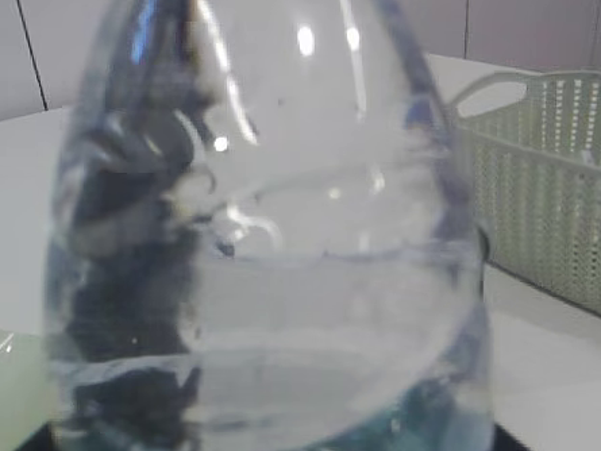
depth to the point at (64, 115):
856mm.
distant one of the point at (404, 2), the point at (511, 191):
The point at (404, 2).
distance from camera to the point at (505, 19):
1361mm.
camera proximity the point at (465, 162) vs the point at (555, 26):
The point at (465, 162).
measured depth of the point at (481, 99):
506mm.
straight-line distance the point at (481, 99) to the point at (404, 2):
755mm.
